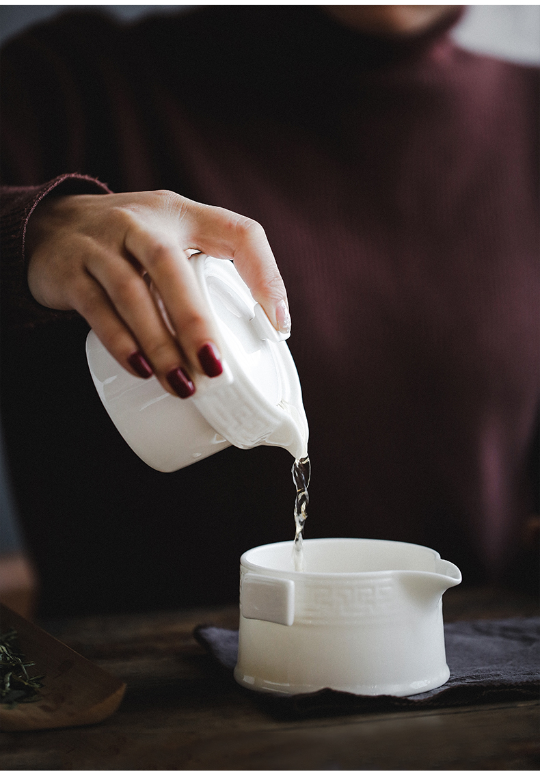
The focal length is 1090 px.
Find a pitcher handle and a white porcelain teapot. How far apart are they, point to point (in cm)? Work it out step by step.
Pitcher handle: pixel (267, 598), depth ≈ 51.3 cm
White porcelain teapot: pixel (217, 398), depth ≈ 50.1 cm
Difference across the image ≈ 9.7 cm
Depth difference = 51.3 − 50.1 = 1.2 cm
Total distance = √(difference across the image² + depth difference²) = √(9.7² + 1.2²) = 9.8 cm
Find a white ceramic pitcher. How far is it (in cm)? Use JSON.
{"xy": [342, 619], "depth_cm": 50.5}
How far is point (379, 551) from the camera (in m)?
0.59
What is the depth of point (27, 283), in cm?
58.8
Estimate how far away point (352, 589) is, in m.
0.50
